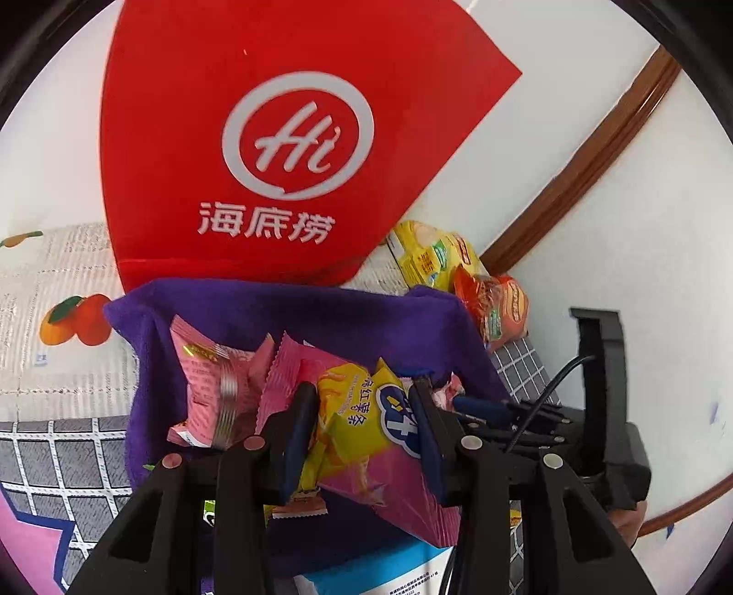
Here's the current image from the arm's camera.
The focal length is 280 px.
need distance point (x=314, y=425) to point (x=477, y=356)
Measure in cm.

25.8 cm

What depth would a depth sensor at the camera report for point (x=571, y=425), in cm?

15.5 cm

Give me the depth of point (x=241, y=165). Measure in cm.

12.8 cm

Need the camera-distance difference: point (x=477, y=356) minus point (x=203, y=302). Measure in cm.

12.1 cm

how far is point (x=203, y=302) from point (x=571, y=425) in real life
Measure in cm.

29.0 cm

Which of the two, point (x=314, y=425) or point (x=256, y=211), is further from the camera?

Point (x=256, y=211)

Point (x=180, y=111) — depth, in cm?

8.3 cm

